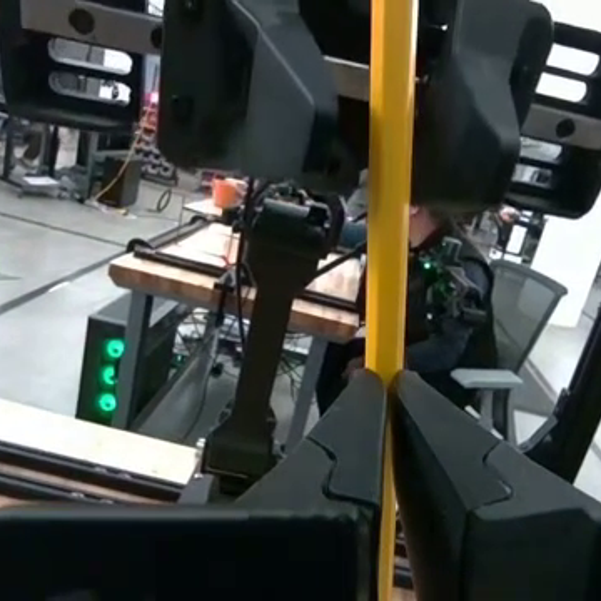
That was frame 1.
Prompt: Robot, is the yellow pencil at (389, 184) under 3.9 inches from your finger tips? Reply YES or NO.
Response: YES

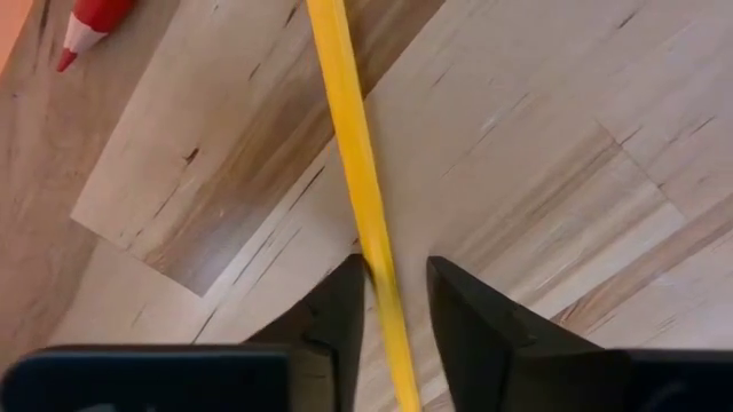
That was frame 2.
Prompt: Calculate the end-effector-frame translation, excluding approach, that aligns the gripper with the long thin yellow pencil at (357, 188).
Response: Left by 0.5 inches; up by 1.1 inches

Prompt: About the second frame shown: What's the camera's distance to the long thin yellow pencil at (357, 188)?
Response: ~3.7 inches

